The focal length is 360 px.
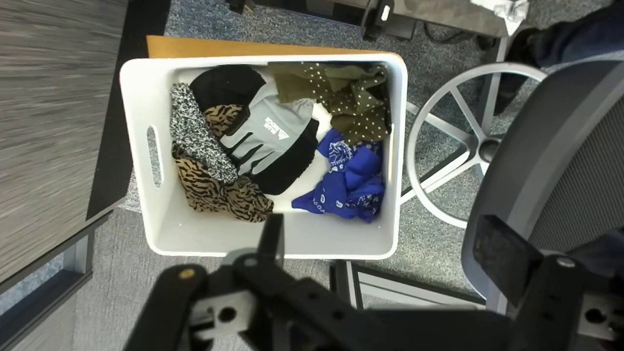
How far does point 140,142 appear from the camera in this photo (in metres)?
0.525

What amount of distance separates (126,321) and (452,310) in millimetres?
1829

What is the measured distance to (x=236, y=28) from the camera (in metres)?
1.258

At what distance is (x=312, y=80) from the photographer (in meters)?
0.568

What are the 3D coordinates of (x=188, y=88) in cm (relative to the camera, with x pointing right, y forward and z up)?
(-20.3, 58.2, 14.4)

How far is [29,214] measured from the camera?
908 millimetres

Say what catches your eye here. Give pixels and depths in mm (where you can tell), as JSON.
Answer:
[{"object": "grey glove", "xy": [273, 128], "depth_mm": 593}, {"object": "blue bandana", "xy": [341, 190], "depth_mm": 606}, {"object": "backrest", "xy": [517, 180]}]

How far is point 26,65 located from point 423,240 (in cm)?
135.6

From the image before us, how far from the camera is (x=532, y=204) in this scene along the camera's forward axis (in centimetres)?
45.5

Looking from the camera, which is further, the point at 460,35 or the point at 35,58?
the point at 460,35

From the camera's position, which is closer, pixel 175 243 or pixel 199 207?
pixel 175 243

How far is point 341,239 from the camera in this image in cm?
59.4

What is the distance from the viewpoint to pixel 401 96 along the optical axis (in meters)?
0.466

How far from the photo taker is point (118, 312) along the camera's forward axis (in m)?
1.576

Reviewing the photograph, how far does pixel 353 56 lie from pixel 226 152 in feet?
0.886

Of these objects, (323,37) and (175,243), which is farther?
(323,37)

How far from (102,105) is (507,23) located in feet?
3.461

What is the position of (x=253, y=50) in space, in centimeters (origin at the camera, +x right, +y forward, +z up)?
(-10.1, 60.4, 21.4)
